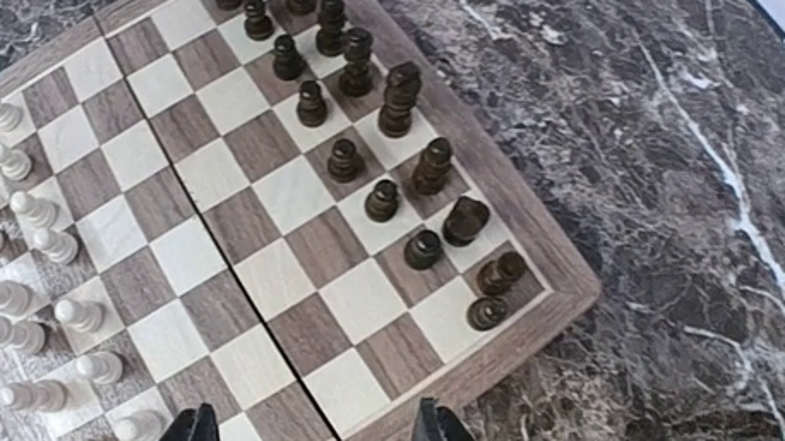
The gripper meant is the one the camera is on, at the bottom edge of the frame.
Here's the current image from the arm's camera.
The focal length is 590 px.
Lateral shift needed to align the end effector with the chessboard at (x=244, y=285)? (in cm) Answer: For the fingers to line up with the chessboard at (x=244, y=285), the hand should shift 3.3 centimetres to the left.
Which way is the white pawn at (x=14, y=165) from the fingertips, left or right, and how far? (in cm) Answer: Measured sideways from the fingers, the position of the white pawn at (x=14, y=165) is 16.2 centimetres to the left.
Quick check: fingertips to the chessboard at (x=244, y=285), along the approach axis, how far? (in cm) Answer: Along the gripper's pointing direction, the chessboard at (x=244, y=285) lies ahead of the fingertips by 14.8 centimetres.
What forward advance puts the fingertips level with the white pawn at (x=14, y=165)? (in cm) Answer: The fingertips would draw even with the white pawn at (x=14, y=165) after a forward move of 19.0 centimetres.
